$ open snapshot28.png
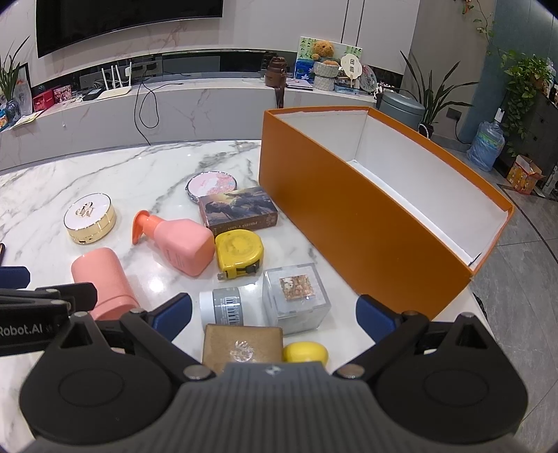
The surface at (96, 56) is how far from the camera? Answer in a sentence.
Along the camera's viewing axis, the surface at (96, 56) is 40.1 in out.
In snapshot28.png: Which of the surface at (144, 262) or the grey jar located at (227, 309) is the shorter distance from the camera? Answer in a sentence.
Comparing the surface at (144, 262) and the grey jar located at (227, 309), the smaller distance from the camera belongs to the grey jar located at (227, 309).
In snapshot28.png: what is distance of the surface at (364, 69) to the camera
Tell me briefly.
The surface at (364, 69) is at a depth of 51.8 in.
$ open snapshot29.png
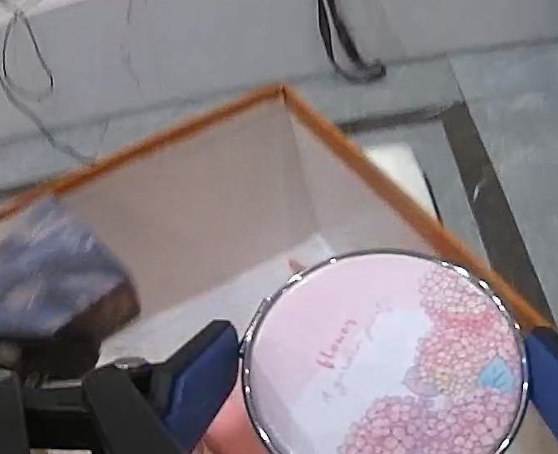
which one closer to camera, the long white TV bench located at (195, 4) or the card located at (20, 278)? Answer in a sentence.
In the depth comparison of the long white TV bench located at (195, 4) and the card located at (20, 278), the closer one is the card.
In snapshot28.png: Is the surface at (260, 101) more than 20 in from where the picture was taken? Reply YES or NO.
YES.
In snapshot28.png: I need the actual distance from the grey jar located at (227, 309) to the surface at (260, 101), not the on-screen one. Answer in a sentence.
The surface at (260, 101) lies at a distance from the grey jar located at (227, 309) of about 50.2 in.
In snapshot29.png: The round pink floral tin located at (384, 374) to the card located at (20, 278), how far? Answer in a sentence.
The distance of the round pink floral tin located at (384, 374) from the card located at (20, 278) is about 5.1 in.
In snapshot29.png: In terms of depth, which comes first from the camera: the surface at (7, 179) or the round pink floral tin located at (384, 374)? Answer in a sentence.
Of the round pink floral tin located at (384, 374) and the surface at (7, 179), the one nearer the lens is the round pink floral tin located at (384, 374).
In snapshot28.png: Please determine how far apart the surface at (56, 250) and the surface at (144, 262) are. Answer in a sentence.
A string stretched from the surface at (56, 250) to the surface at (144, 262) would measure 5.8 in.
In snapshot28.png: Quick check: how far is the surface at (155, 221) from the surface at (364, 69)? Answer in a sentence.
The distance of the surface at (155, 221) from the surface at (364, 69) is about 63.3 in.
